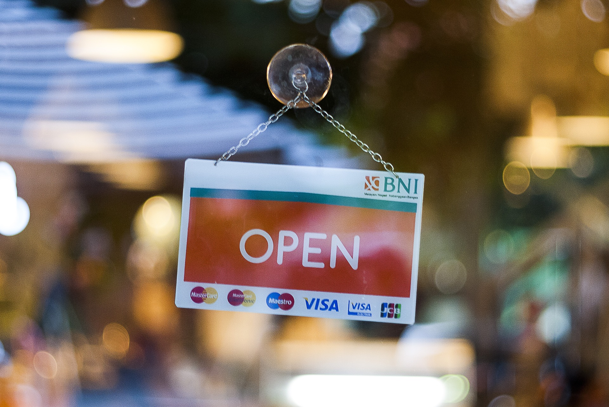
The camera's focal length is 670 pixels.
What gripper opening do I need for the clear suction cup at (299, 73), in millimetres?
about 51 millimetres
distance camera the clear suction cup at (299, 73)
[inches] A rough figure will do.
about 21 inches
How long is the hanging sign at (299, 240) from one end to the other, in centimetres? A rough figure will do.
about 18 centimetres
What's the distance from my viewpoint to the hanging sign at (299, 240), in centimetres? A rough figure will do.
about 50 centimetres
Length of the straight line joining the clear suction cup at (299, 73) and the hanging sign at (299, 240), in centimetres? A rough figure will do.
about 14 centimetres
